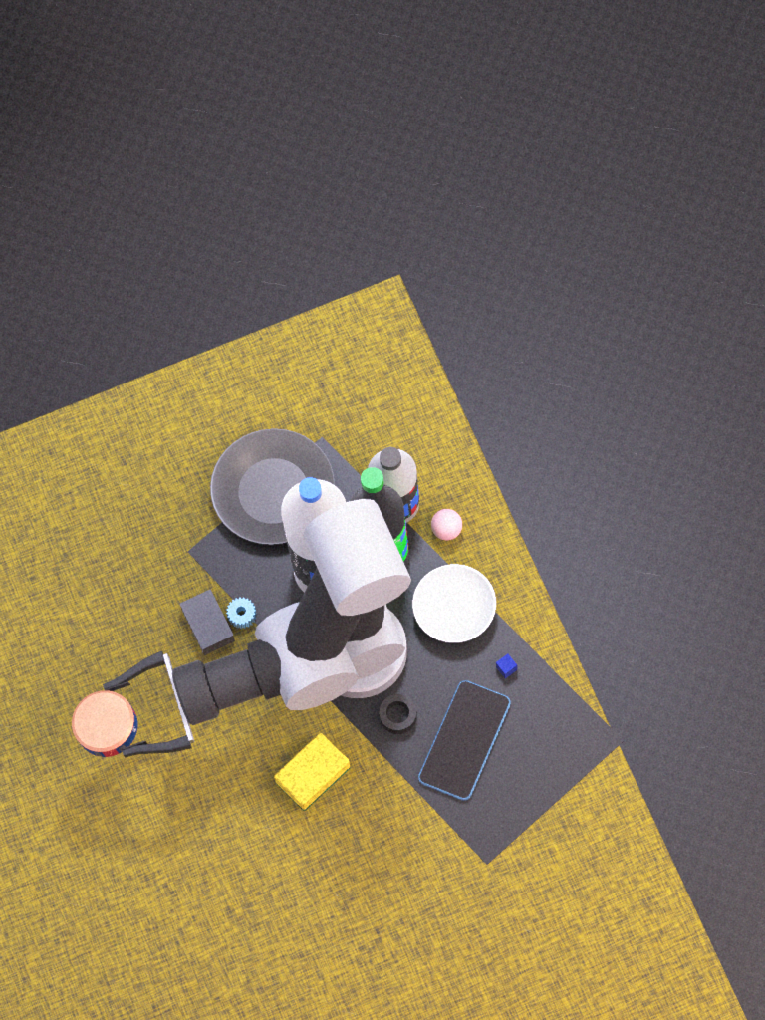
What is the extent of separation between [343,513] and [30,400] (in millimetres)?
1349

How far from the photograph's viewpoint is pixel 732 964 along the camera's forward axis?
4.712m

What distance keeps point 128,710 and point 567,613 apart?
3.502 feet

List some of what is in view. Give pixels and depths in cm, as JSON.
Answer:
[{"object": "gear", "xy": [243, 619], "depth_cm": 426.2}, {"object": "ball", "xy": [446, 524], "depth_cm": 427.5}]

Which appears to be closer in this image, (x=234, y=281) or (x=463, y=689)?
(x=463, y=689)

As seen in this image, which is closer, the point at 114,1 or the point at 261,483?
the point at 261,483

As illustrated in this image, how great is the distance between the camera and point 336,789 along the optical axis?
4.187m

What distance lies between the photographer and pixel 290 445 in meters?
4.360

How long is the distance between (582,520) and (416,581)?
758mm

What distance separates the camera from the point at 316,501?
402.3 centimetres

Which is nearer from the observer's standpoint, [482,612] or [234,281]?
[482,612]

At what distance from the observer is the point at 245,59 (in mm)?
5333

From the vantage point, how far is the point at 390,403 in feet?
14.411

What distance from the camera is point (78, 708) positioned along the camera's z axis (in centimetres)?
409.4

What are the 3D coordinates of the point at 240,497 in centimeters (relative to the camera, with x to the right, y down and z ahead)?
(-20.2, -1.8, 434.5)

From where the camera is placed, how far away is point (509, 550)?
4302 mm

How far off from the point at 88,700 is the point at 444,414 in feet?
2.251

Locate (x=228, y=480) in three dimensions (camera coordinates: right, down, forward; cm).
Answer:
(-21.9, -4.2, 434.7)
